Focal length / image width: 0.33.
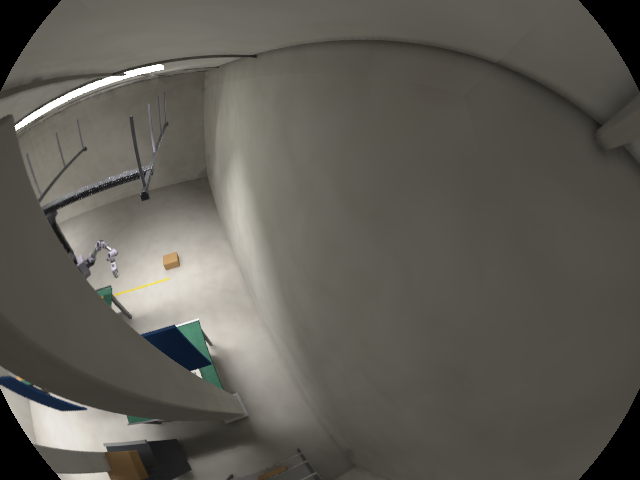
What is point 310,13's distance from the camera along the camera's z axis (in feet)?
0.882

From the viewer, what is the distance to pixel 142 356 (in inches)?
19.59

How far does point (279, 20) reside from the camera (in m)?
0.327

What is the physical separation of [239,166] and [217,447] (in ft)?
11.394

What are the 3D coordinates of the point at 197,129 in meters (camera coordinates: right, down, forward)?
(-3.587, -3.236, 4.925)

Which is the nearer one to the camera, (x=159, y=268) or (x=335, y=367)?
(x=335, y=367)

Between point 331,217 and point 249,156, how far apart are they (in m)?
1.113

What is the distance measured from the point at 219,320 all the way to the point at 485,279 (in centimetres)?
351.9

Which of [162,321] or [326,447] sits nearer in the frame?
[326,447]

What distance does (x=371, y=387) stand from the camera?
2.874ft

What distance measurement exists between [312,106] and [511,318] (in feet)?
3.026

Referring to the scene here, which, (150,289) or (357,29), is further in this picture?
(150,289)

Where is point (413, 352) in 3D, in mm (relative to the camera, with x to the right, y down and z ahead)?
(314, 378, 597)

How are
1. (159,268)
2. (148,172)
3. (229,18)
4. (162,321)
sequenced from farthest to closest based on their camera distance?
(159,268), (162,321), (148,172), (229,18)

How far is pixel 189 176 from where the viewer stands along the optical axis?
5.736 m

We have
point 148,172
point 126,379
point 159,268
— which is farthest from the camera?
point 159,268

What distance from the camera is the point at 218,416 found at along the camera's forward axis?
1243 mm

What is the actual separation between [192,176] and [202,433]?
670.3cm

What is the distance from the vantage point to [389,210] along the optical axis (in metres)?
0.566

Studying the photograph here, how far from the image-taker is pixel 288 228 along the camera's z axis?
1.206 meters

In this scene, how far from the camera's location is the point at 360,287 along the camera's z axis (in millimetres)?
770

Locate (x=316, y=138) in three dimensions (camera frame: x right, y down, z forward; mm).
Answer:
(-14, -392, 757)

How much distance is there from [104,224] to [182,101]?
4051 mm
